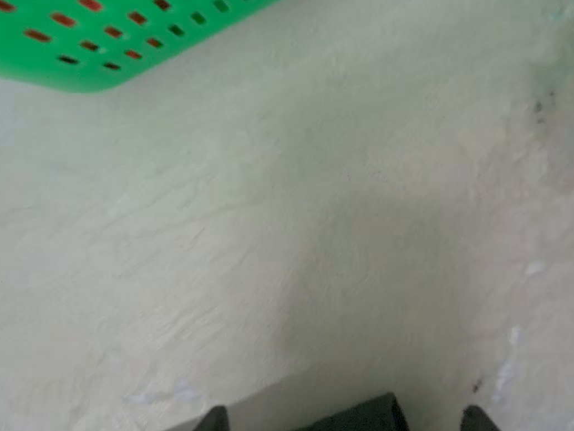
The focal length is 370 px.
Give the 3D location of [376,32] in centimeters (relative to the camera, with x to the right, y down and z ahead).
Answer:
(2.9, -5.5, 11.9)

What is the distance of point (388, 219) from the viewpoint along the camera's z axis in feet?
0.37

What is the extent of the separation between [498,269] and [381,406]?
0.05m

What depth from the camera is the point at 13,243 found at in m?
0.15

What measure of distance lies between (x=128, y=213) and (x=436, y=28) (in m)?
0.12

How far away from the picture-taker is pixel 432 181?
0.11m

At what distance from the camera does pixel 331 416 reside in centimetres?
11.2

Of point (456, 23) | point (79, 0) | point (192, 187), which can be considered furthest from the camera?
point (192, 187)

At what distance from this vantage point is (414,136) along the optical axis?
112 millimetres

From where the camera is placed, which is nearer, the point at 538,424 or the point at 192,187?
the point at 538,424

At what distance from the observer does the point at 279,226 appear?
12.3 cm

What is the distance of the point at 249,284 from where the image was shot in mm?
124

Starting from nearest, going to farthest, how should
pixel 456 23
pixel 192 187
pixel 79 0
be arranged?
1. pixel 79 0
2. pixel 456 23
3. pixel 192 187

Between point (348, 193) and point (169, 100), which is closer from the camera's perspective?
point (348, 193)

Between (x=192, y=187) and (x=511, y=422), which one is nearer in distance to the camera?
(x=511, y=422)

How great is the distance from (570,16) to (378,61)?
58mm

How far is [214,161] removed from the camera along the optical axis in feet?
0.43

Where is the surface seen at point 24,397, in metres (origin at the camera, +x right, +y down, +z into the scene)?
(-0.090, 0.060, 0.146)

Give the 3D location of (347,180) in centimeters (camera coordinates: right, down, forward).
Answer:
(2.0, -1.0, 11.7)

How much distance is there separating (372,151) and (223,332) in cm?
7.3

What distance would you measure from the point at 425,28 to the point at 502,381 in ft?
0.34

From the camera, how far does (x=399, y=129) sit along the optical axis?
114mm

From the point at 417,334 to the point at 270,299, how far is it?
0.05m
